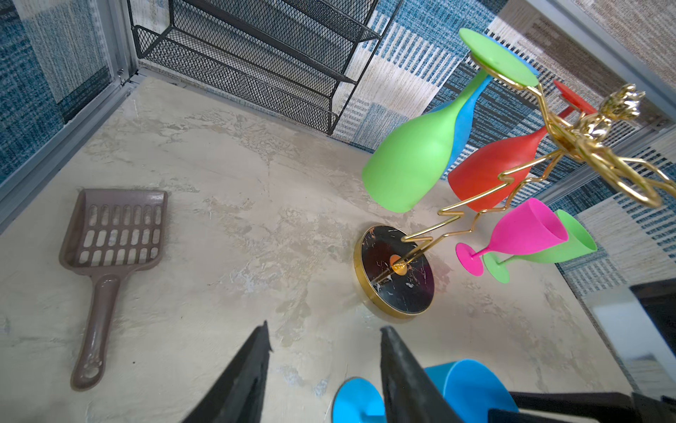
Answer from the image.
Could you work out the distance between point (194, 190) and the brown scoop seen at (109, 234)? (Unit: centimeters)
11.3 cm
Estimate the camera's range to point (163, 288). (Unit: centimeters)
27.7 cm
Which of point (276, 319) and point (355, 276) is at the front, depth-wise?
Point (276, 319)
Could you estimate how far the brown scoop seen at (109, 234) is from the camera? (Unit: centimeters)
27.8 cm
